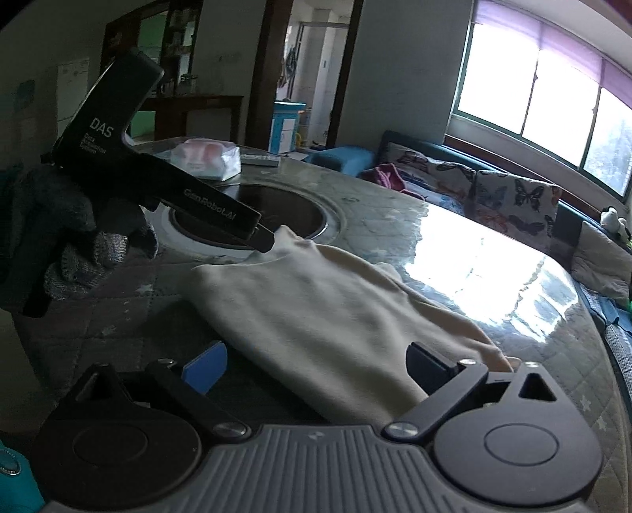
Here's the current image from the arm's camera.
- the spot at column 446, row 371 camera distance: 10 centimeters
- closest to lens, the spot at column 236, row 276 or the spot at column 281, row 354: the spot at column 281, row 354
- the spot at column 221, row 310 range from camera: 21 centimeters
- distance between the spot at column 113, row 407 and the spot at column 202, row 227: 34 centimeters
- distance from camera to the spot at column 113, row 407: 5 centimeters
